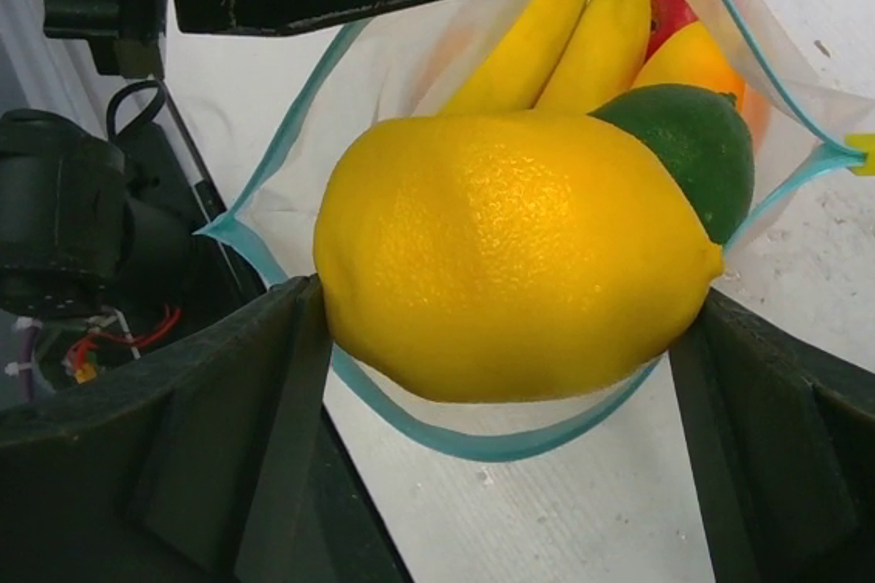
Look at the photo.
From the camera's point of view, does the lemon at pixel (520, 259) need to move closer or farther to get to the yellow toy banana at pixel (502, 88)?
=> Farther.
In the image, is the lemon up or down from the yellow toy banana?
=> Down.
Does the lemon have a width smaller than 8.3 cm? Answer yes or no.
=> Yes.
